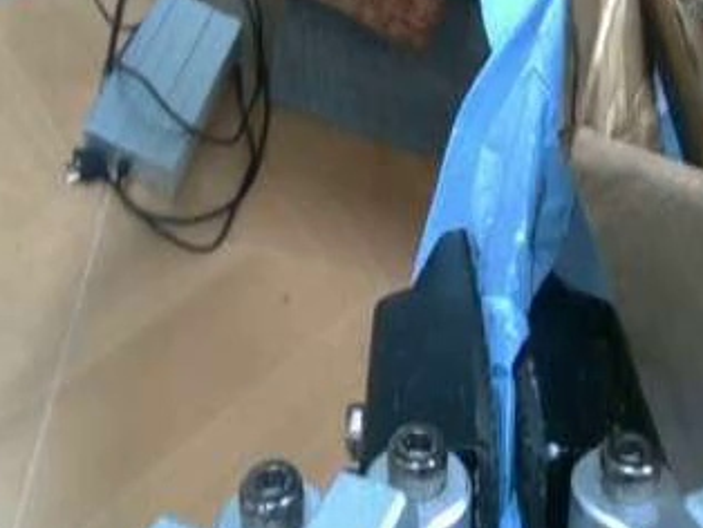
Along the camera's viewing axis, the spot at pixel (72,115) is 42.4in out.
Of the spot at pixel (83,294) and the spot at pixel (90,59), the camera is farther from the spot at pixel (90,59).
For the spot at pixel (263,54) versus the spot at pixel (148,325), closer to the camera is the spot at pixel (148,325).
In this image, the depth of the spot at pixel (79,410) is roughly 35.3in.
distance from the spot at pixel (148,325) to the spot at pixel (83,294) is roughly 3.4in
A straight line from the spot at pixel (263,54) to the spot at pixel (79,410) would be 20.0in long.
